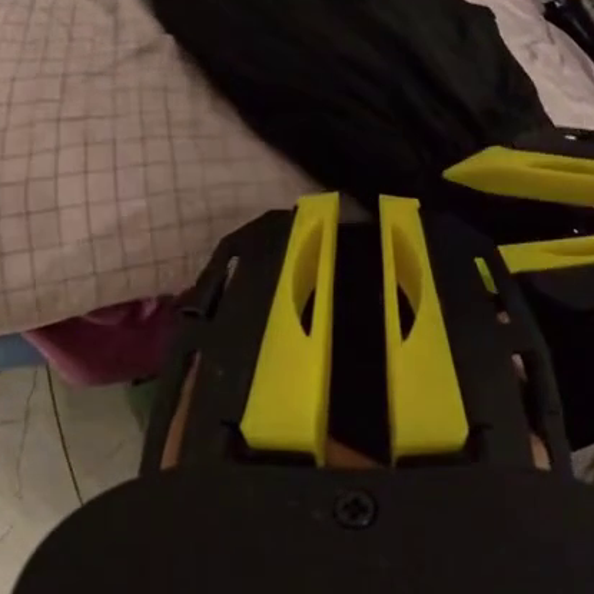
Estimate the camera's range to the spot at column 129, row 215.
260 millimetres
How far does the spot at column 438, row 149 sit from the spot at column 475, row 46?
284 millimetres
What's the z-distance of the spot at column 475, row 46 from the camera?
494 millimetres
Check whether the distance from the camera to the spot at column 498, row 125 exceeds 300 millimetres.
yes
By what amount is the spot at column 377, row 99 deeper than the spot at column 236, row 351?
271 millimetres
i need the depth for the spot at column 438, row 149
379 millimetres
